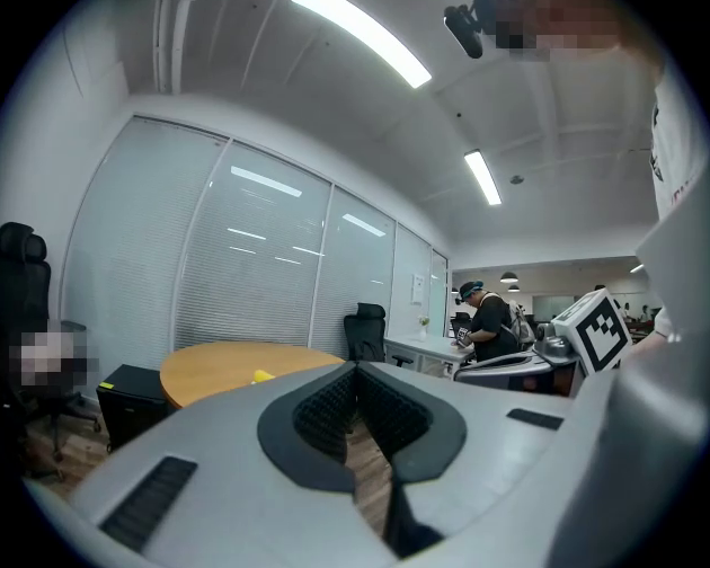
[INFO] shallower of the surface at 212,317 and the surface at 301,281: the surface at 212,317
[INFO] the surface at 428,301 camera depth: 2.85 meters
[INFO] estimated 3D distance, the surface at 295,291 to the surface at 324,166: 1.37 meters
